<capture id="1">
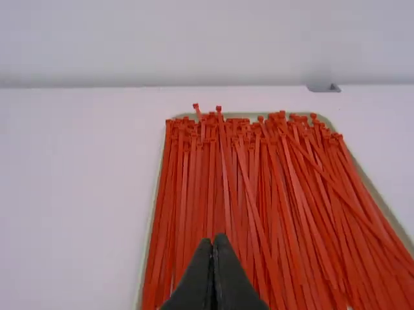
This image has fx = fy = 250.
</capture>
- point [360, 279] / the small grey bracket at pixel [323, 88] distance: 43.3 cm
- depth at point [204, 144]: 35.3 cm
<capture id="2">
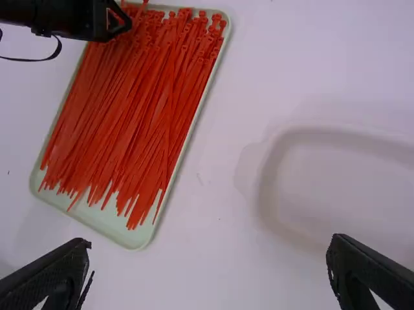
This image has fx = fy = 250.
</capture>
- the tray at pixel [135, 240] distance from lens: 35.9 cm
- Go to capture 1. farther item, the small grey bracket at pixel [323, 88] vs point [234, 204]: the small grey bracket at pixel [323, 88]
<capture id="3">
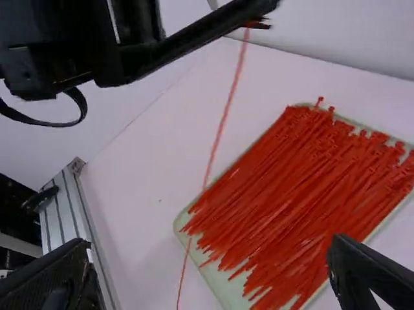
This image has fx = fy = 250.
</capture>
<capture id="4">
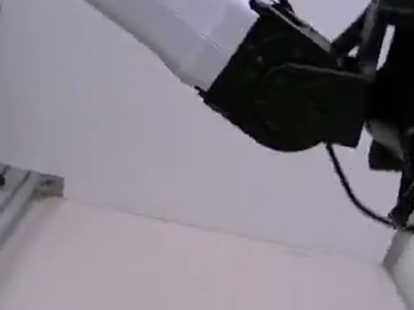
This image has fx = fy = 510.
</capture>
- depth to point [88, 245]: 78.3 cm
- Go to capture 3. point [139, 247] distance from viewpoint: 51.5 cm
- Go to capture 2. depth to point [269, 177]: 30.6 cm
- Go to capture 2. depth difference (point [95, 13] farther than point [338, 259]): 23.2 cm
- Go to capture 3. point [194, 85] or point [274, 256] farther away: point [194, 85]
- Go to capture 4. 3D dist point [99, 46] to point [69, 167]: 21.4 cm
